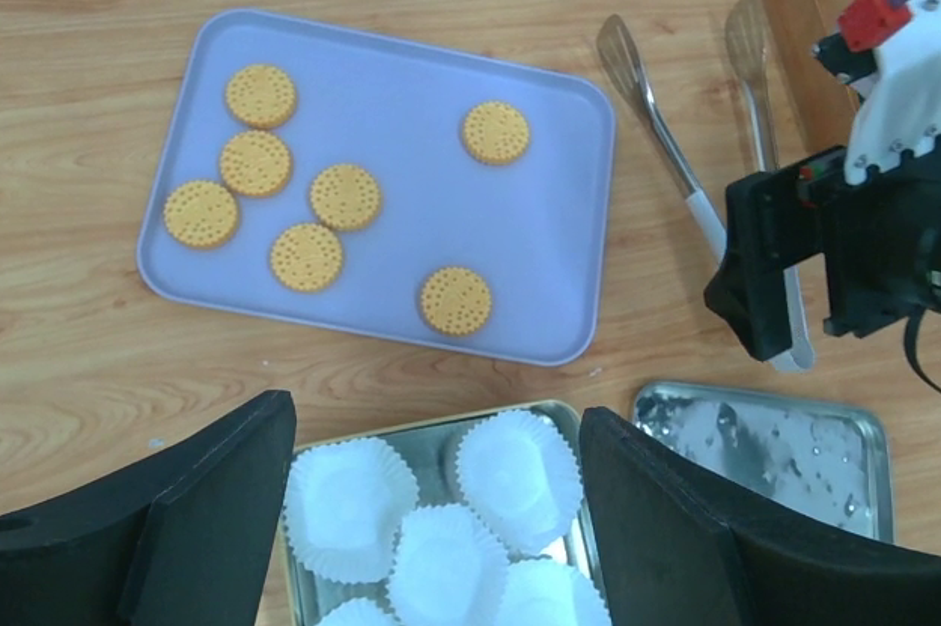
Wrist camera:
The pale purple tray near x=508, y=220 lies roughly 33 cm from the fingertips.
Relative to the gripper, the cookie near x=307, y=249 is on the left.
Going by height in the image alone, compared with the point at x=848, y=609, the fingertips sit higher.
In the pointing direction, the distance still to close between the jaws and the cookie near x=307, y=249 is 24 cm.
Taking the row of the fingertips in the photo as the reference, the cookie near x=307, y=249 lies above it.
